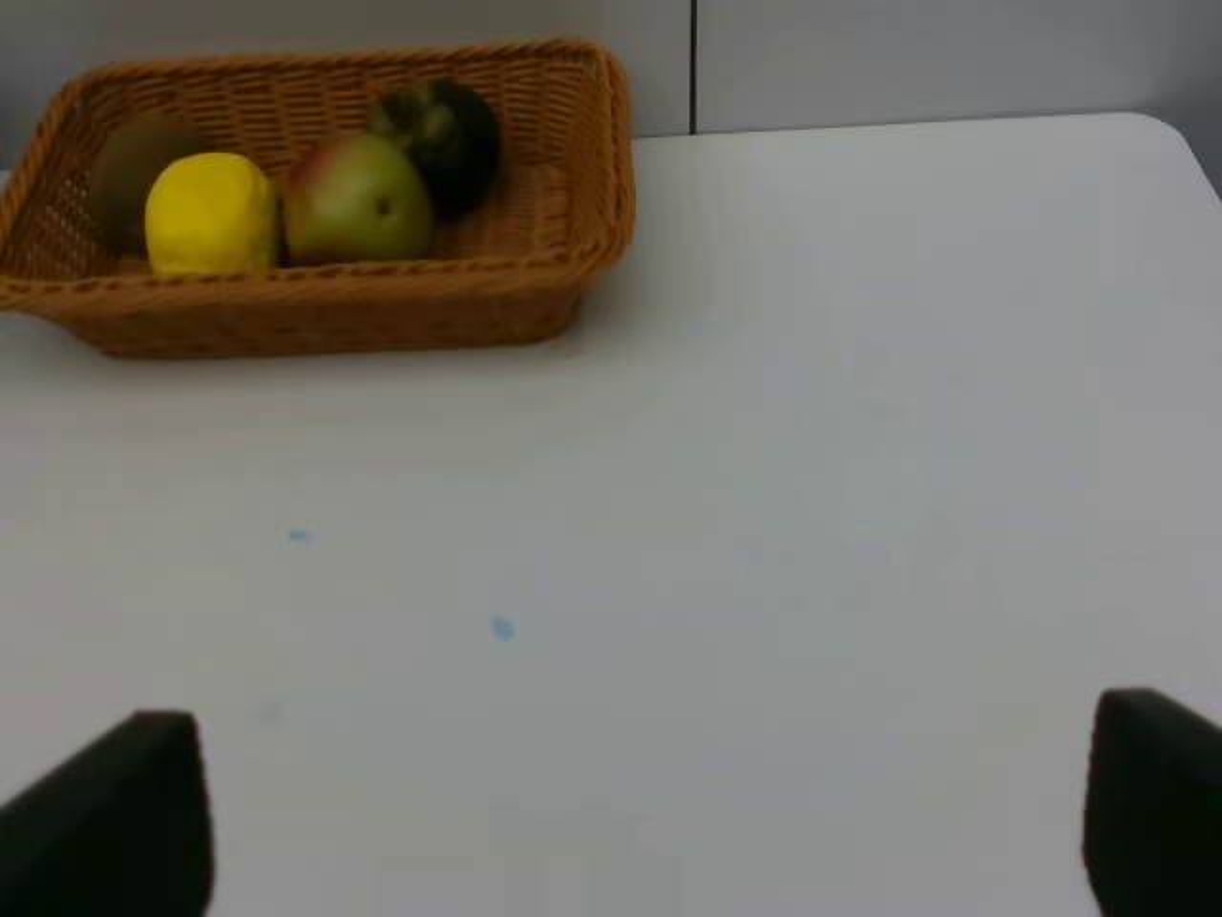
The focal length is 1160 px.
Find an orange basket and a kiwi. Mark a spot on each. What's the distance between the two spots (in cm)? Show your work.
Orange basket: at (325, 316), depth ≈ 52.4 cm
Kiwi: at (142, 153), depth ≈ 57.3 cm
Difference across the image ≈ 13.2 cm
Depth difference = 57.3 - 52.4 = 4.9 cm
Distance = sqrt(difference across the image^2 + depth difference^2) = sqrt(13.2^2 + 4.9^2) = 14.1 cm
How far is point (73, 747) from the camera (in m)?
0.422
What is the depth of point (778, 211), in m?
0.622
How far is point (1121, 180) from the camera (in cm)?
63.2
